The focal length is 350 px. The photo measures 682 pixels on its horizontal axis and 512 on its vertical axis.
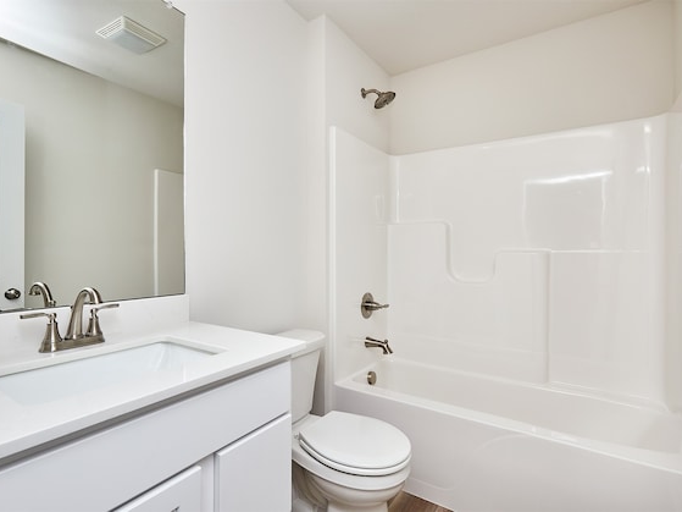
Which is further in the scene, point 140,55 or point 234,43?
point 234,43

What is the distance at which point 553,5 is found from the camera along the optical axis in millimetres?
1850

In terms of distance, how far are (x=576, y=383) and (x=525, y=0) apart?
1983 millimetres

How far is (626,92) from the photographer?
6.21 ft

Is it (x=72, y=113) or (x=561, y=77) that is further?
(x=561, y=77)

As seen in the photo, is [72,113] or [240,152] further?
[240,152]

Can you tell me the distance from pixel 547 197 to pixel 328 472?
1760 millimetres

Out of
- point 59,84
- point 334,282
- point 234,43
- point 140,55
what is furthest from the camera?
point 334,282

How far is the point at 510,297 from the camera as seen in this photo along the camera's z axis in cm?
202

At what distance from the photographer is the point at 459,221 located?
7.27ft

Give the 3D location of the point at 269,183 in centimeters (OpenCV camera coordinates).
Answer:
(-36, -35, 174)

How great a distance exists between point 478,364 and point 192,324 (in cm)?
163

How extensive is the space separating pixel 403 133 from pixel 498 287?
1.26 metres

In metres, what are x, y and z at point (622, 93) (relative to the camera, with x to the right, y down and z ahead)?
(1.50, -0.86, 1.90)

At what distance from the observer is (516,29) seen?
2.06m

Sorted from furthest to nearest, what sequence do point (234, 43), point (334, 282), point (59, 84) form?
1. point (334, 282)
2. point (234, 43)
3. point (59, 84)

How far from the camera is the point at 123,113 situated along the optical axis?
1.21 meters

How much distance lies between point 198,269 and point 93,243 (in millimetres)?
374

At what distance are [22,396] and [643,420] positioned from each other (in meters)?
2.35

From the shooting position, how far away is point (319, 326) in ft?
6.19

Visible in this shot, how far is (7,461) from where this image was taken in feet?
1.70

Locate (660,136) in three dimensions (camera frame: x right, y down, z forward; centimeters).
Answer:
(153, -57, 172)

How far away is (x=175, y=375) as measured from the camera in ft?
2.53
